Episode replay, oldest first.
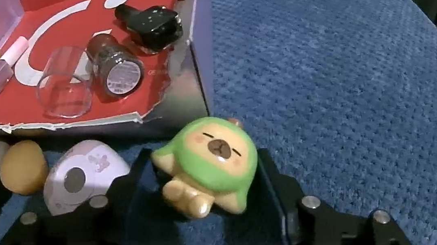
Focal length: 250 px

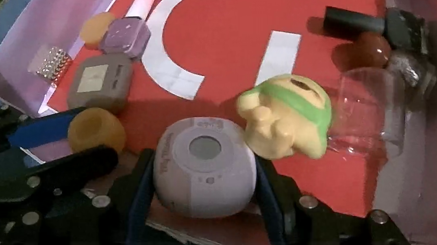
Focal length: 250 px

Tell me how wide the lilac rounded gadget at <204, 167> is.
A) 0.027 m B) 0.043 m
B
